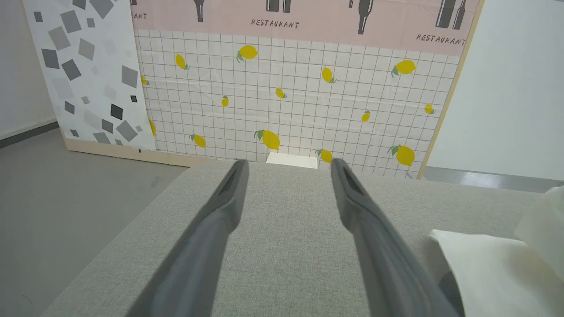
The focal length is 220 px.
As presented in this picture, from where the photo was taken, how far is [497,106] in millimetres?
973

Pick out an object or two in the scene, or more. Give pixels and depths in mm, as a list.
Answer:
- lemon-patterned panel (286, 96): 896 mm

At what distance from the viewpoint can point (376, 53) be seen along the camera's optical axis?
0.790 m

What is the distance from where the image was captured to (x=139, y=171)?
107.3cm

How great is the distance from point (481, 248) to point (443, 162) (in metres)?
1.076

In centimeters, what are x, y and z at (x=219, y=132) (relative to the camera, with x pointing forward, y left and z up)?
(100.5, 28.2, 8.3)

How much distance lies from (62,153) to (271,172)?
139.4 cm

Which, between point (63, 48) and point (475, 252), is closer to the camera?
point (475, 252)

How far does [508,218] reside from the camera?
0.337 meters

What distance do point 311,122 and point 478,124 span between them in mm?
841

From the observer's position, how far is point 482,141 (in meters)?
1.050

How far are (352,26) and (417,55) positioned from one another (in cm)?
26.0

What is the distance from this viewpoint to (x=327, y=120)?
916 millimetres

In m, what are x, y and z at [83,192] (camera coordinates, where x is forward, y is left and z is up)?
(0.914, 0.855, -0.187)

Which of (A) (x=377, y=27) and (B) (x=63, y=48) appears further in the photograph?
(B) (x=63, y=48)

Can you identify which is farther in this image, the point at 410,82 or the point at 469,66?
the point at 469,66

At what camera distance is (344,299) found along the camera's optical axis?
21.1 centimetres

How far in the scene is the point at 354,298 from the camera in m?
0.212
